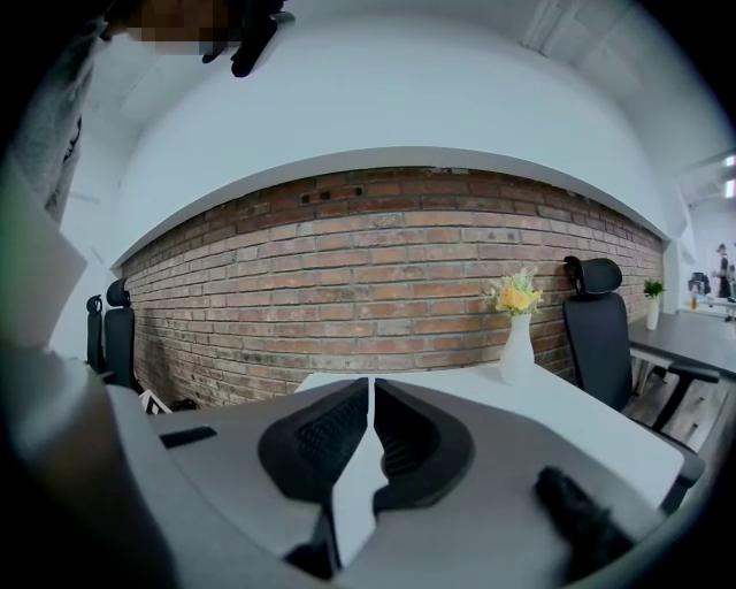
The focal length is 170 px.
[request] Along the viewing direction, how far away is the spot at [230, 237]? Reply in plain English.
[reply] From the lens, the spot at [230, 237] is about 0.602 meters away.
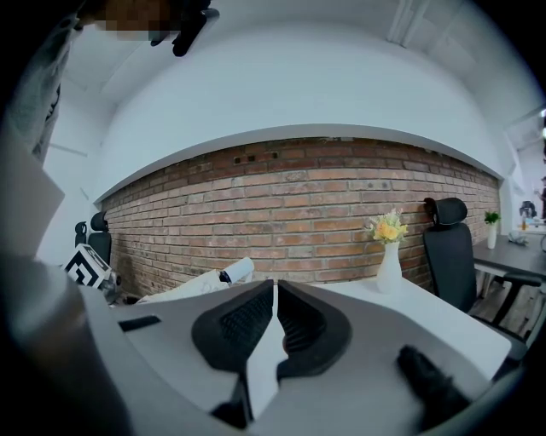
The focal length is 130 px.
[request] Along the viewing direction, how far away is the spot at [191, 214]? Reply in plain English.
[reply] From the lens, the spot at [191, 214] is about 0.659 meters away.
